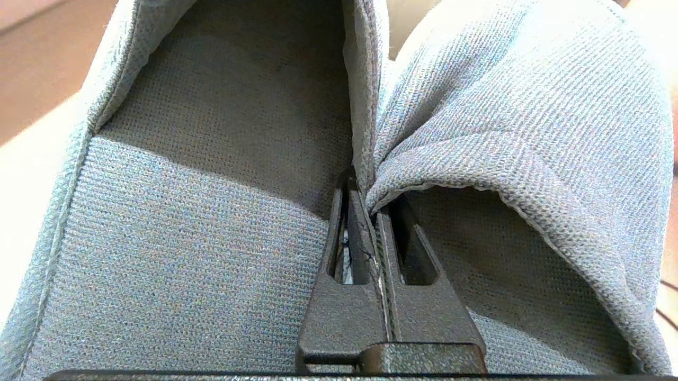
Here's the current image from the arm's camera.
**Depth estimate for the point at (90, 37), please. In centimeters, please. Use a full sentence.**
The z-distance from the camera to the point at (90, 37) is 100.0 cm.

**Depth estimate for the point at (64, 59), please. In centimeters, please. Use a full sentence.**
The z-distance from the camera to the point at (64, 59) is 95.0 cm.

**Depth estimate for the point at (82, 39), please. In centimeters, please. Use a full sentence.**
The z-distance from the camera to the point at (82, 39) is 99.3 cm.

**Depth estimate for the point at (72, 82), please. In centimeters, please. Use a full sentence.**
The z-distance from the camera to the point at (72, 82) is 90.6 cm.

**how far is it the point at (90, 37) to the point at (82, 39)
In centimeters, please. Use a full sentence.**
The point at (90, 37) and the point at (82, 39) are 2.1 cm apart.

